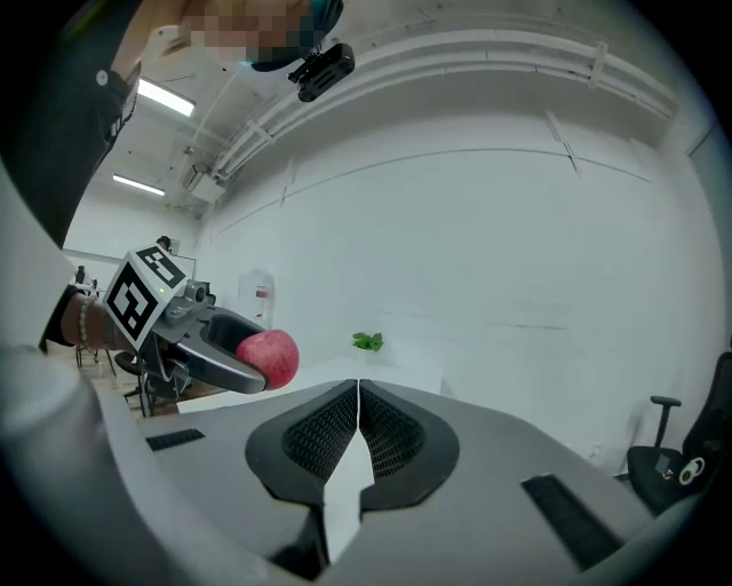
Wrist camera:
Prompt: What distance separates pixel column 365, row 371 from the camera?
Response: About 0.82 metres.

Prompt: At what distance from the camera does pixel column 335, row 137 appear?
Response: About 1.32 metres.

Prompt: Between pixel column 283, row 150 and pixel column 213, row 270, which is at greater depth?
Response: Pixel column 213, row 270.

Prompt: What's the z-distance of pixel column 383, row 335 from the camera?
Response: About 0.97 metres.

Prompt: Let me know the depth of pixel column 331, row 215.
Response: About 1.22 metres.

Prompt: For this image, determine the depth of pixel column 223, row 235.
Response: About 2.23 metres.

